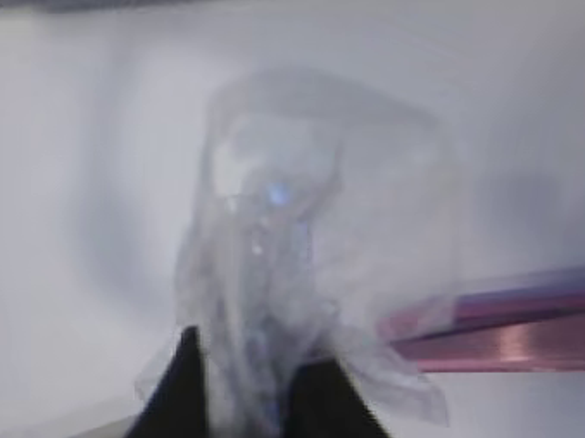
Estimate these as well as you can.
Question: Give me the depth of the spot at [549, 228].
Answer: 19.3 centimetres

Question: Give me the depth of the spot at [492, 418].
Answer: 20.7 centimetres

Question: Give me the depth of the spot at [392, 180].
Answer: 18.9 centimetres

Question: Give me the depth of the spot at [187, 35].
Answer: 18.1 centimetres

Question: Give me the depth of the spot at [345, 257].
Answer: 19.3 centimetres

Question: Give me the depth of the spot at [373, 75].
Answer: 18.3 centimetres

